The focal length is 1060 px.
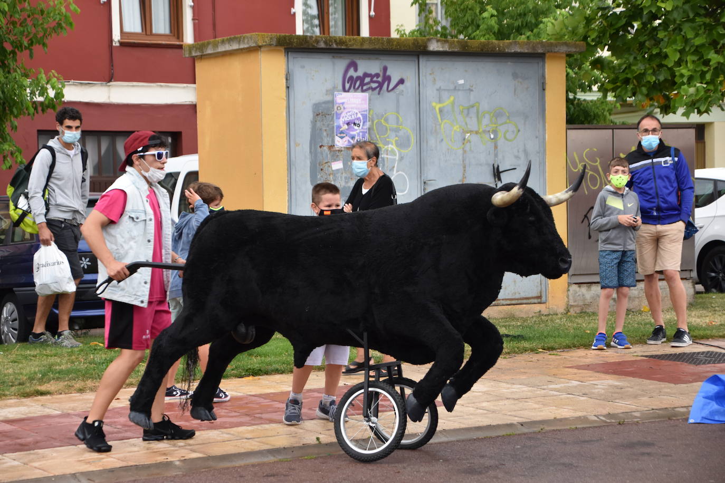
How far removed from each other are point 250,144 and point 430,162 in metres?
2.17

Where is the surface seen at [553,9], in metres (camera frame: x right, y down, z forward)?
(3.87, -4.71, 21.53)

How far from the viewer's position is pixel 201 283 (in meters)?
6.34

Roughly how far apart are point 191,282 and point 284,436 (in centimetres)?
129

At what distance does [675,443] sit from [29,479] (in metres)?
3.91

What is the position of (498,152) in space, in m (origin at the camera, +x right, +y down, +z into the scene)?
(1.66, -1.08, 12.96)

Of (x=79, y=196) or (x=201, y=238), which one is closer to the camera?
(x=201, y=238)

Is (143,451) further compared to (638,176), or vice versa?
(638,176)

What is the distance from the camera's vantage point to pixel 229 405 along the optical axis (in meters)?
8.01

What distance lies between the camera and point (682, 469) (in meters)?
6.05

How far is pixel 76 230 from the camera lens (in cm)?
1134

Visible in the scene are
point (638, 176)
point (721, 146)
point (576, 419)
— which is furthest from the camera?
point (721, 146)

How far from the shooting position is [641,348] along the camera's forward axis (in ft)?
35.2

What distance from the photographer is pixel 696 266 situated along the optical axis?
16.2m

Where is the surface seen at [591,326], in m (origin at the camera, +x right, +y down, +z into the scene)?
(2.61, 0.97, 12.12)

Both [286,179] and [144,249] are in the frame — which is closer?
[144,249]

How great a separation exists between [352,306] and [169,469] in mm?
1420

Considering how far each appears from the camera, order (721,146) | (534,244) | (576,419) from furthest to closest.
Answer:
(721,146) > (576,419) > (534,244)

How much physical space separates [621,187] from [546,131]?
2.57 m

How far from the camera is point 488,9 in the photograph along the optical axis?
21.2 metres

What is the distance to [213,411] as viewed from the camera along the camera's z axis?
686 centimetres

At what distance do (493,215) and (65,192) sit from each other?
6383mm

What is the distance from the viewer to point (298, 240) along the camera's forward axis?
631cm
